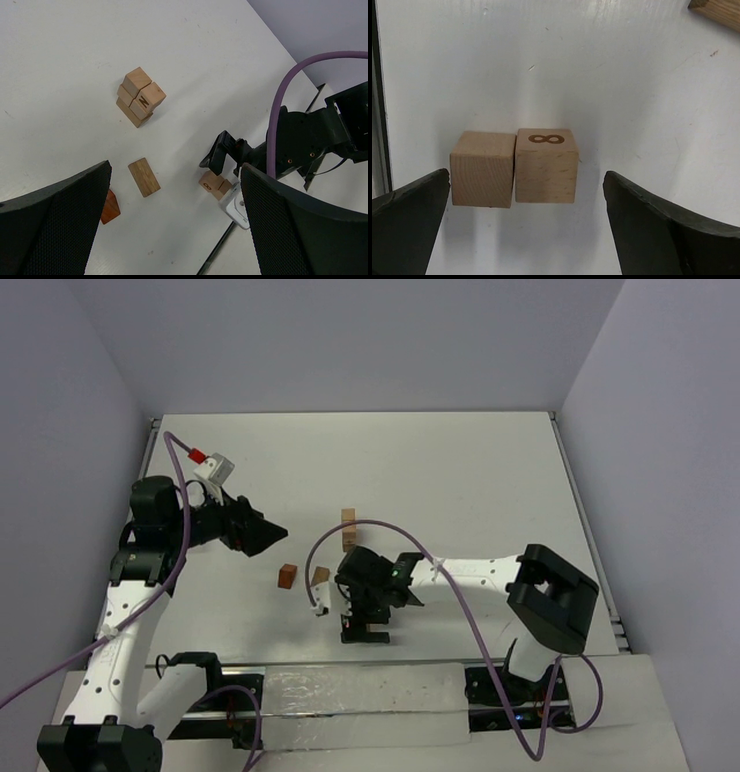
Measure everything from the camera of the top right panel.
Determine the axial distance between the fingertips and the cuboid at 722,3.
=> Around 38 millimeters forward.
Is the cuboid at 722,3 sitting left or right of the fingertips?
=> Right for the cuboid at 722,3.
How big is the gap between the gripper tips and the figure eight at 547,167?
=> That's about 25 millimeters.
